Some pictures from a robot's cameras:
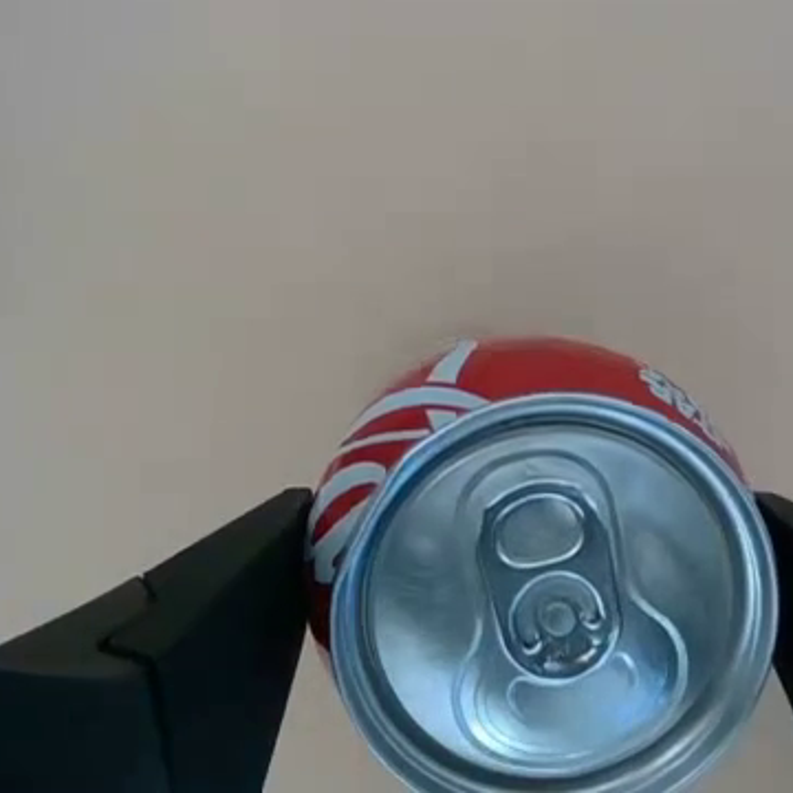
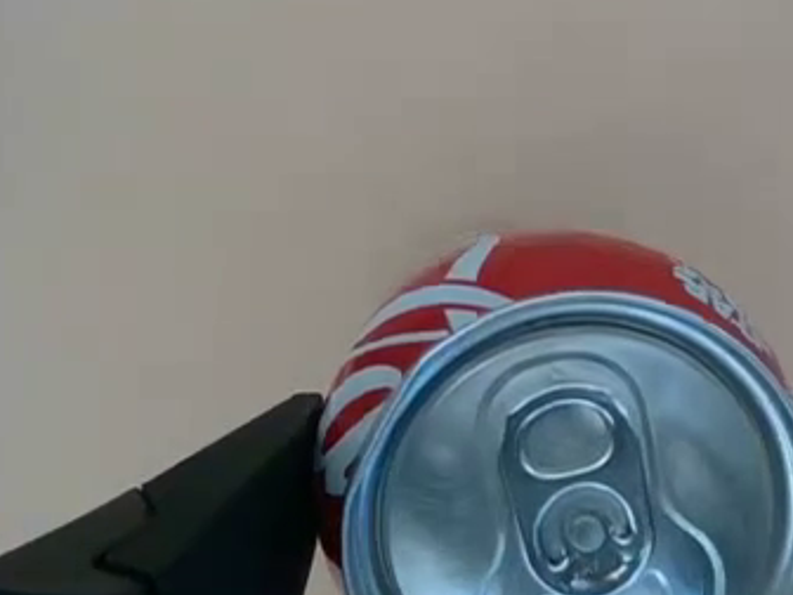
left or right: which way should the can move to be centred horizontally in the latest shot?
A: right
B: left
B

